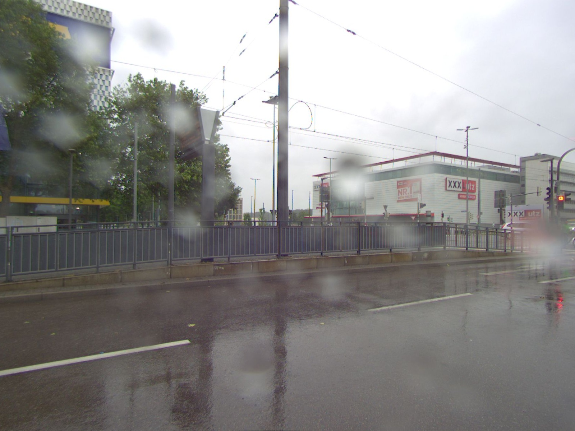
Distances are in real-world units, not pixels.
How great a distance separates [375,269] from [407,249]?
2.23 meters

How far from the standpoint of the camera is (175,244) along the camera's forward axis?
25.6 feet

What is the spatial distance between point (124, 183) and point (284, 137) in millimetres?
29195

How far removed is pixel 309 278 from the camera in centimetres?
932

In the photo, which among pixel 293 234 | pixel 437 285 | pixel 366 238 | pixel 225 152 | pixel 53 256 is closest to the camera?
pixel 53 256

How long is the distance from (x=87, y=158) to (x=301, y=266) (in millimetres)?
28196

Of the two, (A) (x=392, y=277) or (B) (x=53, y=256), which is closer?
(B) (x=53, y=256)

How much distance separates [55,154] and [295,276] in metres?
29.8

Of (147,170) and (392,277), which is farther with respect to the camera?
(147,170)

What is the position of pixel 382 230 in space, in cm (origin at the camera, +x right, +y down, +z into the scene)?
(304, 45, 1146)

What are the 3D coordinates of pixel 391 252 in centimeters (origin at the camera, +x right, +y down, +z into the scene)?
(331, 115, 1145)

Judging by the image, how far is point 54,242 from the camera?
6482 millimetres

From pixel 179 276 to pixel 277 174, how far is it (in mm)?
3809

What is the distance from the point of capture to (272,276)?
8.39 m

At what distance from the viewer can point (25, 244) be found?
624 centimetres

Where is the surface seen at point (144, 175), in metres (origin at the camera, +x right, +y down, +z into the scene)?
(-15.26, -4.11, 37.15)

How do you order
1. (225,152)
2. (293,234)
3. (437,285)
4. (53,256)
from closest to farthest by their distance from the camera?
(53,256) < (293,234) < (437,285) < (225,152)

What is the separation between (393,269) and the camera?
10593 mm

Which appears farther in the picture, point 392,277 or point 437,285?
point 437,285

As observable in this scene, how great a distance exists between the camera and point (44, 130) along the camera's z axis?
2796 centimetres

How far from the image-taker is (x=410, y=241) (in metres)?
12.2

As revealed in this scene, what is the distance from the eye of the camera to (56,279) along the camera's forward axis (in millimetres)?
6390

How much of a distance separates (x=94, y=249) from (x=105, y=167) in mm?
32897
